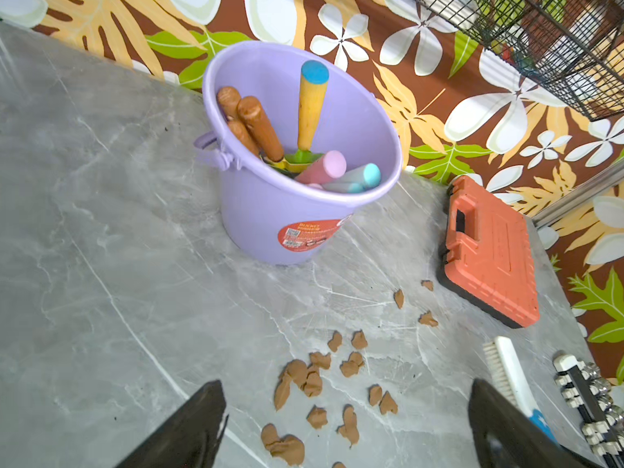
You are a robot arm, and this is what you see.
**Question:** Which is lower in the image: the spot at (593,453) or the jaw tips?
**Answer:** The spot at (593,453)

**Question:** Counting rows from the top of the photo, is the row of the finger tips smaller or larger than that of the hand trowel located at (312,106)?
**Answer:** Larger

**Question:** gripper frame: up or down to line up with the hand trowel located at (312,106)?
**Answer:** Up

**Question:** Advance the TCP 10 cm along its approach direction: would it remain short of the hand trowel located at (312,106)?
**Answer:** Yep

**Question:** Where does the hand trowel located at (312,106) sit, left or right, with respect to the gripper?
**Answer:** Left

